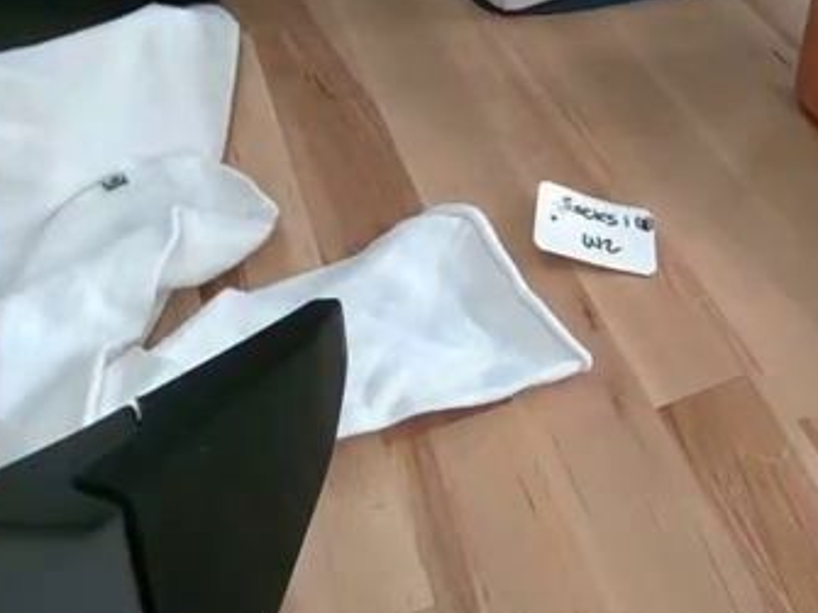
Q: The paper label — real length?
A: 50 mm
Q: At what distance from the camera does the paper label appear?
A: 318 mm
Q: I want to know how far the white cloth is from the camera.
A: 276 mm
